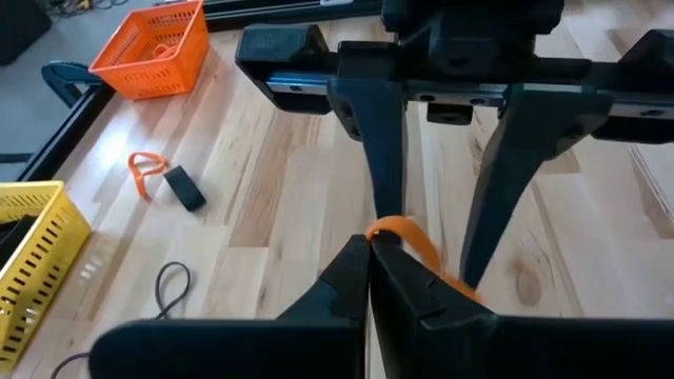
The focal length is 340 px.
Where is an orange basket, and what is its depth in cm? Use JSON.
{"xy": [145, 75], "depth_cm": 41.0}
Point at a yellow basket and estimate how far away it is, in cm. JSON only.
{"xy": [34, 272], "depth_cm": 26.5}
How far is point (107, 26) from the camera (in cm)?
269.8
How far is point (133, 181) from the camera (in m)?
0.360
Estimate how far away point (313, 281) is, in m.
0.264
